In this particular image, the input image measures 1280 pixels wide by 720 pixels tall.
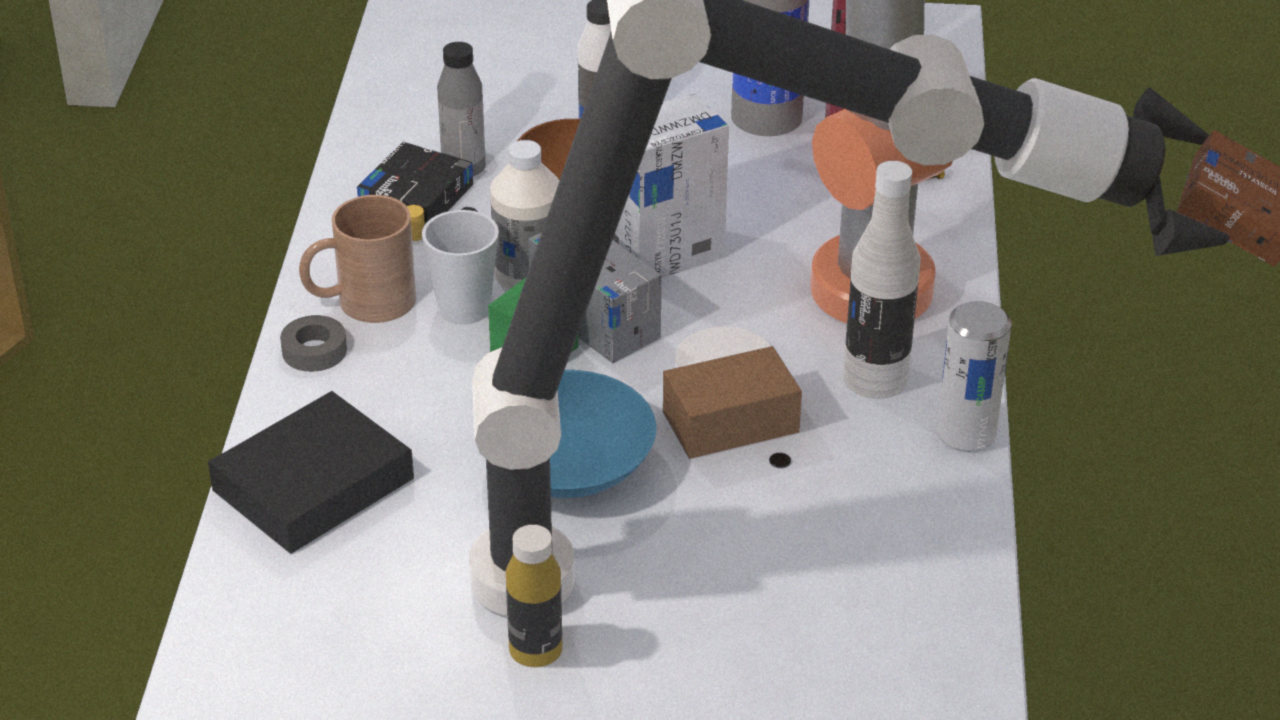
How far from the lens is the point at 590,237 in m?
1.694

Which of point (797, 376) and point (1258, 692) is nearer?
point (797, 376)

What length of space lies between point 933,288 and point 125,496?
1379 millimetres

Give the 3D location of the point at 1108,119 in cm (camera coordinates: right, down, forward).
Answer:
(33.7, -17.3, 168.6)

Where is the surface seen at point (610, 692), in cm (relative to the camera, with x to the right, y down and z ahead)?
(-2.3, 26.3, 185.2)

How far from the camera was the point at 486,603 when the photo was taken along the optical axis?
1914 millimetres

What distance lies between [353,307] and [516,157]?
0.210 meters

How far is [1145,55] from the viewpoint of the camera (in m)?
4.043

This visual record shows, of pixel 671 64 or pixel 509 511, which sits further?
pixel 509 511

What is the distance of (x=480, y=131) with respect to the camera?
7.781 ft

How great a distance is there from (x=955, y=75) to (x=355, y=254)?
0.708 meters

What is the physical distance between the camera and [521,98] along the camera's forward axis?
250.8 centimetres

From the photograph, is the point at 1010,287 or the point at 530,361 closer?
the point at 530,361

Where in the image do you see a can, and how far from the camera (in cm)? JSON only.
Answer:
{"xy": [973, 375], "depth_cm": 201.5}

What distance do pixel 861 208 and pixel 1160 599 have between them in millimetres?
1115

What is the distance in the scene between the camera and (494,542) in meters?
1.896

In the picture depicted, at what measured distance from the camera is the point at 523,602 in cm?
182.7

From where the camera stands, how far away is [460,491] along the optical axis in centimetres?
203.1
